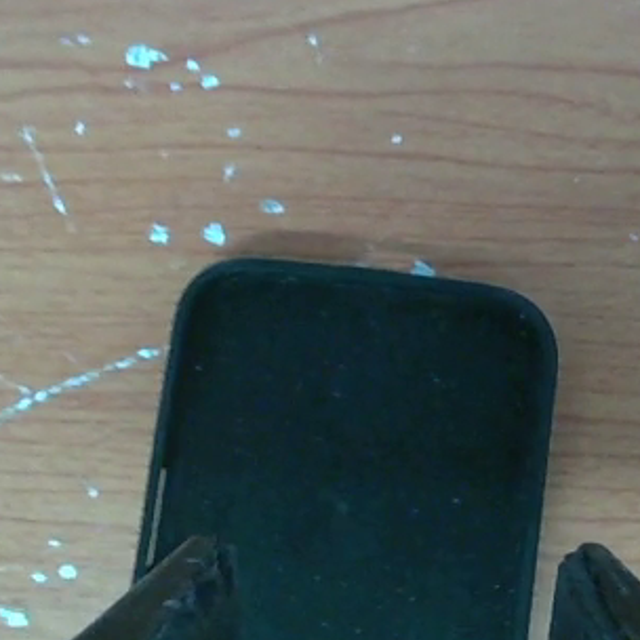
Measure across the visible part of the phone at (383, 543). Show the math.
Physical span: about 7.8 cm
Endpoints: (144, 519), (535, 559)
Apparent span = sqrt((535 - 144)^2 + (559 - 519)^2) = 393 px
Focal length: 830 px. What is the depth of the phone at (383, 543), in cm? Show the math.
Depth = focal length * physical span / apparent span = 830 * 7.8 / 393 = 16.5 cm
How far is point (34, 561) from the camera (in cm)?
17.3
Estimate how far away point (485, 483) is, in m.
0.158
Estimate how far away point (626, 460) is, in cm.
16.0
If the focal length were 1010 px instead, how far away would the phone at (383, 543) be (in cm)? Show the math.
Depth = focal length * physical span / apparent span = 1010 * 7.8 / 393 = 20.0 cm
